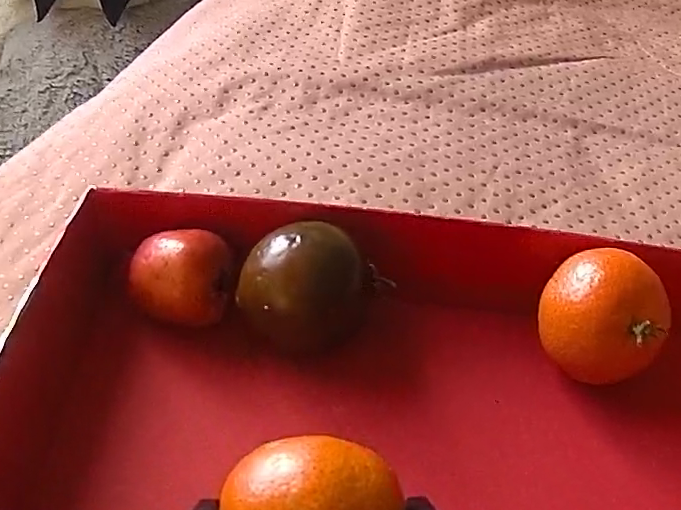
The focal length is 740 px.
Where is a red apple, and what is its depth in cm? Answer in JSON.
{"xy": [183, 272], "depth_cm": 21.2}
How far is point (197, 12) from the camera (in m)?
0.43
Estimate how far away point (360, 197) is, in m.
0.27
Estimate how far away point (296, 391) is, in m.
0.21
